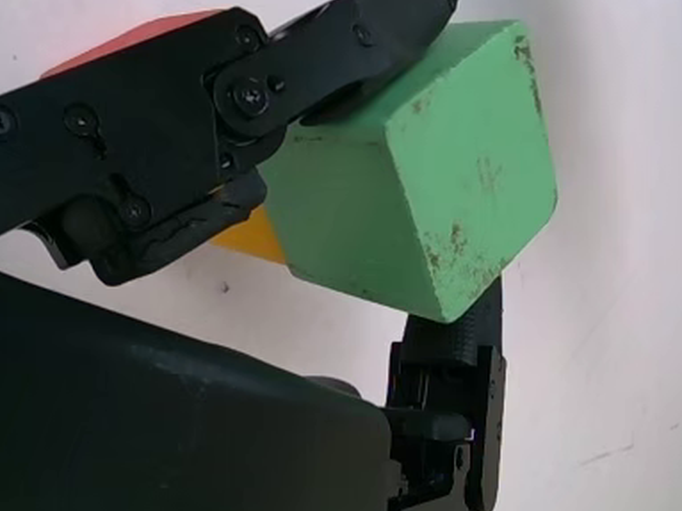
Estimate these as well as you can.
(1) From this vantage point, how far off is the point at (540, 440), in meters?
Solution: Estimated at 0.496 m.
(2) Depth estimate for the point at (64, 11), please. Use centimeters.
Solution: 22.1 cm, roughly.
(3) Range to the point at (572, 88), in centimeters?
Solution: I'd say 43.6 cm.
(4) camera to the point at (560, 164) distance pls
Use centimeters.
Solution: Roughly 44.4 cm.
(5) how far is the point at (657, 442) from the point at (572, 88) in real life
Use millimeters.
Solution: Around 380 mm, point to point.
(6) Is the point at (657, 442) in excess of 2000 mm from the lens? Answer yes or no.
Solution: No
